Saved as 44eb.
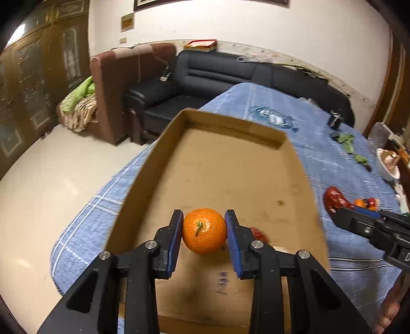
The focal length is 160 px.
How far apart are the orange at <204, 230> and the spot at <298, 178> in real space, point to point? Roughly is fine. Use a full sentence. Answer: The actual distance between the orange at <204, 230> and the spot at <298, 178> is close to 7 in.
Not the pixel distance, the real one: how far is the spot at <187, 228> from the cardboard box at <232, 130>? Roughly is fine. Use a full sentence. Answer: The spot at <187, 228> and the cardboard box at <232, 130> are 9 in apart.
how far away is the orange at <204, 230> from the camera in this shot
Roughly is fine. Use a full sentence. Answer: The distance between the camera and the orange at <204, 230> comes out to 4 in.
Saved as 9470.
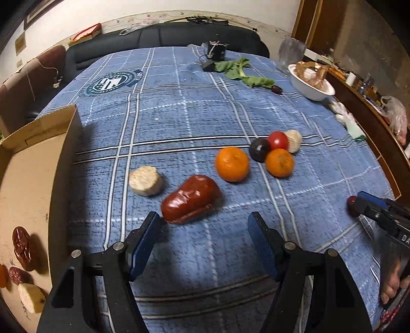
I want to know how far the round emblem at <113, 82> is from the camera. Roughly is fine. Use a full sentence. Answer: The round emblem at <113, 82> has a depth from the camera of 10 in.
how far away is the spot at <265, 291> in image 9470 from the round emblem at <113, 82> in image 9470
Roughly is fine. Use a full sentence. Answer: The round emblem at <113, 82> in image 9470 and the spot at <265, 291> in image 9470 are 17 in apart.
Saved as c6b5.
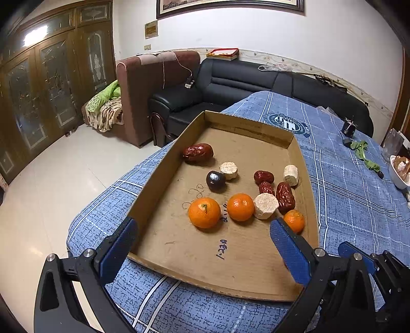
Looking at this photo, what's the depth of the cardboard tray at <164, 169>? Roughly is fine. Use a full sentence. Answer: The cardboard tray at <164, 169> has a depth from the camera of 8 in.
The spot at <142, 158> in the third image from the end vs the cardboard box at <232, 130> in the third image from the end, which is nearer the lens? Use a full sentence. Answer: When the spot at <142, 158> in the third image from the end and the cardboard box at <232, 130> in the third image from the end are compared by distance to the camera, the closer is the spot at <142, 158> in the third image from the end.
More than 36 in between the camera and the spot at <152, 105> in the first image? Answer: Yes
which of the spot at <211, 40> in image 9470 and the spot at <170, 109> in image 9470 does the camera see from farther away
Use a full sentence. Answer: When the spot at <211, 40> in image 9470 and the spot at <170, 109> in image 9470 are compared by camera distance, the farther is the spot at <211, 40> in image 9470.
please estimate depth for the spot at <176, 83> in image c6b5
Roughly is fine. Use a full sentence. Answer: The camera is separated from the spot at <176, 83> in image c6b5 by 57 in.
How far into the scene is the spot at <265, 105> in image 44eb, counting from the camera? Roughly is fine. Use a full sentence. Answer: The range from the camera to the spot at <265, 105> in image 44eb is 18 in.
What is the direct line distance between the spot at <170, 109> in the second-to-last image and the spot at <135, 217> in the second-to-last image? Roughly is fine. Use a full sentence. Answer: The direct distance between the spot at <170, 109> in the second-to-last image and the spot at <135, 217> in the second-to-last image works out to 6 in.
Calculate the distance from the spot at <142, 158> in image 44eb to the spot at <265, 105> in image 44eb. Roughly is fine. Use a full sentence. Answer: The Euclidean distance from the spot at <142, 158> in image 44eb to the spot at <265, 105> in image 44eb measures 17 in.
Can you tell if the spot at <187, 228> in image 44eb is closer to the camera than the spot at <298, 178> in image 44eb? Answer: Yes
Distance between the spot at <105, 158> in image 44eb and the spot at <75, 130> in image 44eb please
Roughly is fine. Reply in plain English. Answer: Straight-line distance, the spot at <105, 158> in image 44eb to the spot at <75, 130> in image 44eb: 32 in.
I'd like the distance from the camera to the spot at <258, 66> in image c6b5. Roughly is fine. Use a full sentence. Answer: The depth of the spot at <258, 66> in image c6b5 is 46 in.
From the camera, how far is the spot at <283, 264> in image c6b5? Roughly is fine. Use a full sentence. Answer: The distance between the lens and the spot at <283, 264> in image c6b5 is 6 in.
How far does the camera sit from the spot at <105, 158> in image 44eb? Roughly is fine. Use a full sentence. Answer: The spot at <105, 158> in image 44eb appears at a camera distance of 51 in.
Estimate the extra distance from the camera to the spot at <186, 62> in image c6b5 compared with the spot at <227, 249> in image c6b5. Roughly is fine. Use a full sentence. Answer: Taking the spot at <227, 249> in image c6b5 as the reference, the spot at <186, 62> in image c6b5 is farther away by 49 in.
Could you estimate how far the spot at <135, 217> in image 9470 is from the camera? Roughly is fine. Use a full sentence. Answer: The image puts the spot at <135, 217> in image 9470 at a depth of 5 in.
